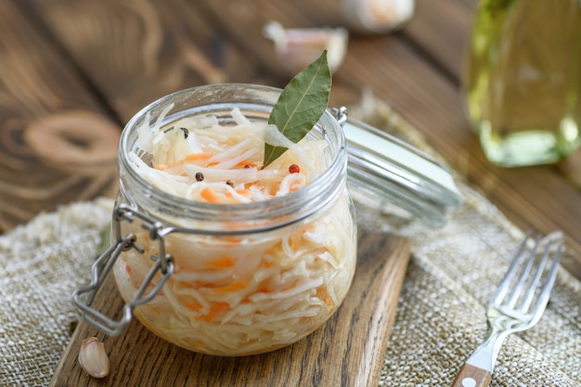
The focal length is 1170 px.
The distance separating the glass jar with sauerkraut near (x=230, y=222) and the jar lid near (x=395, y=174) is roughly 0.12 metres.
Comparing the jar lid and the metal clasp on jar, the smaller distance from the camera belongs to the metal clasp on jar.
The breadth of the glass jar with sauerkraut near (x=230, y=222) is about 0.10 metres.
